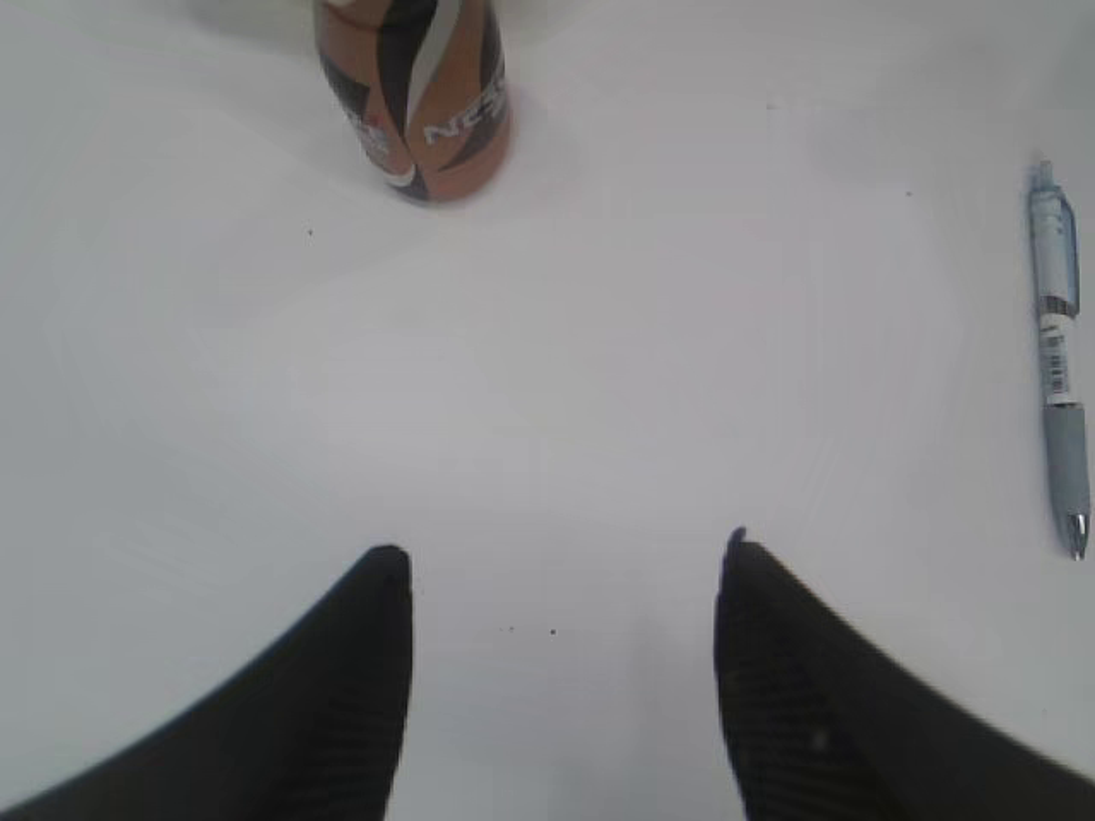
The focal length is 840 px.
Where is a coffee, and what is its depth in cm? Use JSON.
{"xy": [420, 103], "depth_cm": 25.5}
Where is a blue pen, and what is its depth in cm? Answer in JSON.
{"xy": [1061, 385], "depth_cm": 31.2}
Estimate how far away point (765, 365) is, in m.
0.323
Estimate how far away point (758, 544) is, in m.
0.312
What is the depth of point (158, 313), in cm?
32.8
